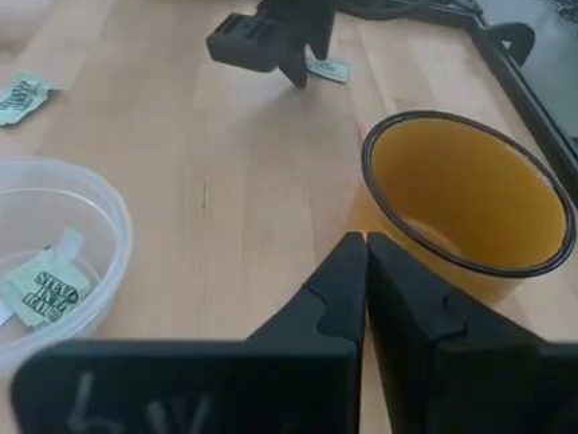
Input: Toward the wide bin at pixel (7, 259): must the orange cup at pixel (468, 206) shift left or right in the frame?
Output: Left
Input: In image coordinates, is the sachet at pixel (44, 288) located right or left of the orange cup at pixel (468, 206)?
Output: Left
Input: The direction from the orange cup at pixel (468, 206) to the sachet at pixel (44, 288) in the image: down or up?
Output: Down
